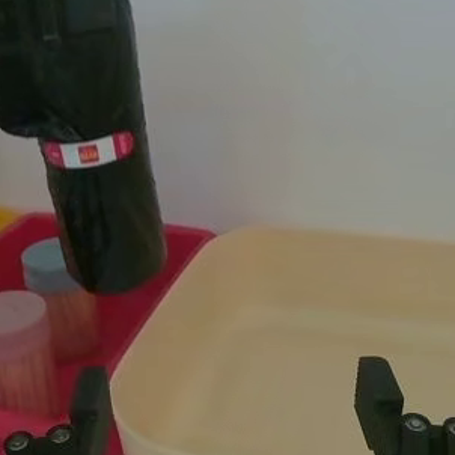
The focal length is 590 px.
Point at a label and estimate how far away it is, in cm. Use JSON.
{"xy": [92, 154], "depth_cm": 22.8}
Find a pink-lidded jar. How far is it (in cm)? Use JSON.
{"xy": [9, 329], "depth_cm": 34.9}
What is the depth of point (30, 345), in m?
0.355
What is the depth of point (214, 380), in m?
0.424
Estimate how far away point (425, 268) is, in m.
0.457
